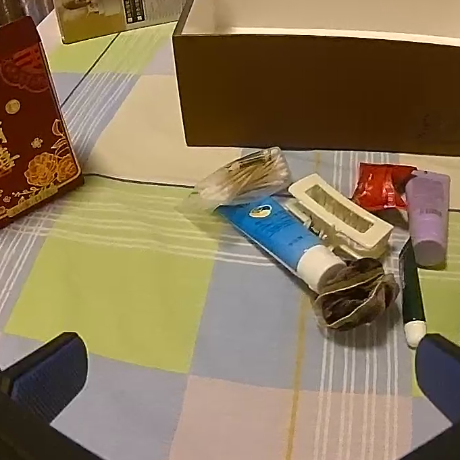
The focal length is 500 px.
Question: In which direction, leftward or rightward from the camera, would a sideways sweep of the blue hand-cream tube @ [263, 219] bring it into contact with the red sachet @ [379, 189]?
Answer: Rightward.

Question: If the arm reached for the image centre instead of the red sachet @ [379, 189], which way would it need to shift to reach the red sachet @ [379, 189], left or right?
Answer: Right.

